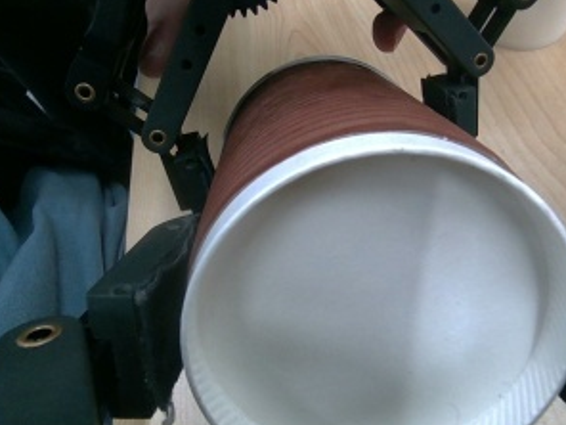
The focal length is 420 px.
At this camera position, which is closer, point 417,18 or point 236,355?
point 236,355

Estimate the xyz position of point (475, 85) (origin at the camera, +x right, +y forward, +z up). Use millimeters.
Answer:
(65, 136, 43)

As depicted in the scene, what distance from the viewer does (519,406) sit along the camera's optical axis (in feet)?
0.22

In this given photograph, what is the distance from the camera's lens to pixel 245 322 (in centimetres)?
6.9

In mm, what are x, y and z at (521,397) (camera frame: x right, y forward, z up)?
(41, 68, -32)

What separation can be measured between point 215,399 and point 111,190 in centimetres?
25.5

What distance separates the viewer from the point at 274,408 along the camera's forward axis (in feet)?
0.24

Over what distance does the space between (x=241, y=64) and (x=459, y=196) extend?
279mm

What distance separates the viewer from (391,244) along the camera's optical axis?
0.06 metres

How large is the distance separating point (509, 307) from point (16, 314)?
0.18 meters

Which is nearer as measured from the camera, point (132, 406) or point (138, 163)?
point (132, 406)

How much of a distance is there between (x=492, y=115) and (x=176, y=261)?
21.8cm

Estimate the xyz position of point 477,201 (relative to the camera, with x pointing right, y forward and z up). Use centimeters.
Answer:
(2.9, 6.1, 0.2)

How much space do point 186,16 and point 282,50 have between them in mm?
206

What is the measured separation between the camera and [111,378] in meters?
0.07

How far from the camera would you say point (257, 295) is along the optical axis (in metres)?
0.07

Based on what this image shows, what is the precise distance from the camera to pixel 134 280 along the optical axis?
0.231 ft

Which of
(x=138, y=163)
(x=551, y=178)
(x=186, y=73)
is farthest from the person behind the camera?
(x=138, y=163)

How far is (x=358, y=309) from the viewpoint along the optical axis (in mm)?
67

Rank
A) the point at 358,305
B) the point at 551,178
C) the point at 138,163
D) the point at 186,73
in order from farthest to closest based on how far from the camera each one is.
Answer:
1. the point at 138,163
2. the point at 551,178
3. the point at 186,73
4. the point at 358,305

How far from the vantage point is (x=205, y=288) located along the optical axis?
2.56 inches

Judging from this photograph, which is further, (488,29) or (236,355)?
(488,29)
